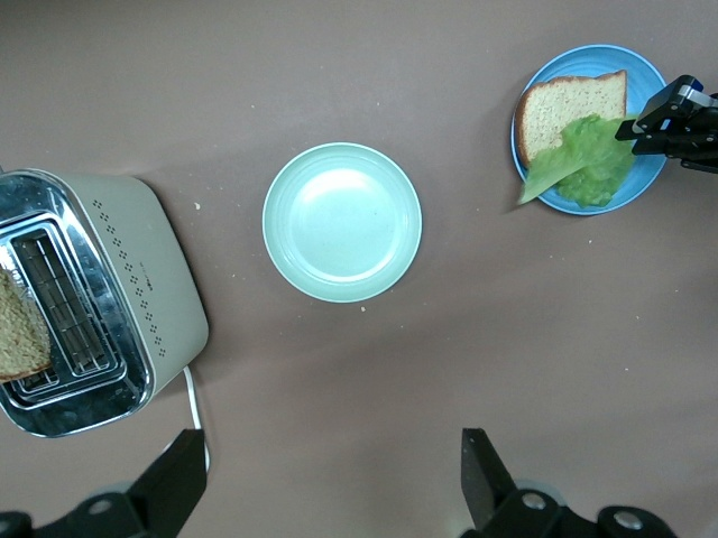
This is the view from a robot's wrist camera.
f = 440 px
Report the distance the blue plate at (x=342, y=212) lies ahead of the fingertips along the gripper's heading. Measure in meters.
0.404 meters
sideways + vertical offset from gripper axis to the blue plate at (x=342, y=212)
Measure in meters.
0.016 meters left, then 0.106 meters up
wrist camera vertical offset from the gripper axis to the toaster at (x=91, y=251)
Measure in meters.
0.062 meters up
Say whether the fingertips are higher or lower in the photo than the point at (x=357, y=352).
lower
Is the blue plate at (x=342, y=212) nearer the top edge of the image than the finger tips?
yes
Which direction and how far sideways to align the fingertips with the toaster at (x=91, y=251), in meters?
0.234 meters left
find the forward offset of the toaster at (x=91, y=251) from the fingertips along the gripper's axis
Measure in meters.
0.230 meters
